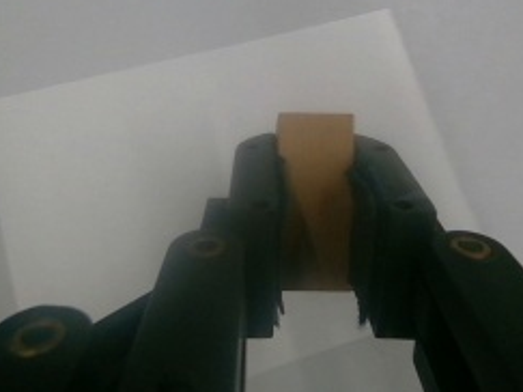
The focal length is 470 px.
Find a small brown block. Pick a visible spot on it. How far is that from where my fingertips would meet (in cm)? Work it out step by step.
Where the fingertips would meet: at (309, 188), depth ≈ 11.2 cm
Small brown block: at (315, 138), depth ≈ 9.6 cm
Ahead = object depth - fingertip depth = 9.6 - 11.2 = -1.6 cm
Right of the fingertips ≈ 0.0 cm
Down from the fingertips ≈ -1.1 cm
Distance = sqrt(ahead^2 + right^2 + down^2) = sqrt((-1.6)^2 + 0.0^2 + (-1.1)^2) = 1.9 cm
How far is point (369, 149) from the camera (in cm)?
9.8
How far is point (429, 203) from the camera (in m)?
0.078
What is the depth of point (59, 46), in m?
0.157
